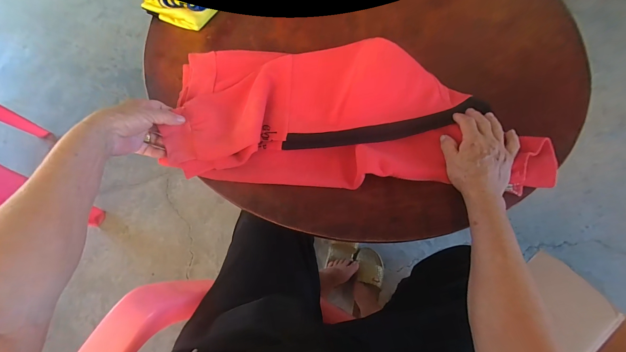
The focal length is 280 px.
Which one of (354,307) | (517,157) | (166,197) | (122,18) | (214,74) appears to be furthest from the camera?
(122,18)

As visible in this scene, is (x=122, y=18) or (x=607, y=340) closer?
(x=607, y=340)

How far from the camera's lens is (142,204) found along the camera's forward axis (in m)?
1.02

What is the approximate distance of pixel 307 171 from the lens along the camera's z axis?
1.444ft

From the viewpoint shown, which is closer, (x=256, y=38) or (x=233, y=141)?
(x=233, y=141)

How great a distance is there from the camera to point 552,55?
537mm

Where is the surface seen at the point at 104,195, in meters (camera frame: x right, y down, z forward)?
(-0.764, 0.070, 1.042)

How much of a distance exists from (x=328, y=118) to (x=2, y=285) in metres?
0.40

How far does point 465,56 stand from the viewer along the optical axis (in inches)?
21.67

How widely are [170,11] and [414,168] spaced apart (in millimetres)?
553

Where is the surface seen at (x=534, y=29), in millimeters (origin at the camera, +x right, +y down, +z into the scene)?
(451, -297, 578)

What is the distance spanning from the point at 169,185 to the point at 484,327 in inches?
41.01

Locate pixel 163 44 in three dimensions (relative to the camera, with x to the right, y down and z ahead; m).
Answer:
(-0.294, -0.258, 0.557)

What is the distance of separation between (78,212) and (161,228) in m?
0.76

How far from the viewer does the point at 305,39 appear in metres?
0.56

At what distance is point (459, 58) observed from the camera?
55.1 centimetres

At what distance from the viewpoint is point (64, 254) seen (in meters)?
0.27

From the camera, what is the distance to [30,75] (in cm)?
132.7

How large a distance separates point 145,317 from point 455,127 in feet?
1.66

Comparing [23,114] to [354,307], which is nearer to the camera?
[354,307]

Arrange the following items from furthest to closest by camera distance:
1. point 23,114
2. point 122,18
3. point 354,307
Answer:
1. point 122,18
2. point 23,114
3. point 354,307

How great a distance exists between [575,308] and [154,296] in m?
0.81

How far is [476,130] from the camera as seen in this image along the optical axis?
1.326 feet
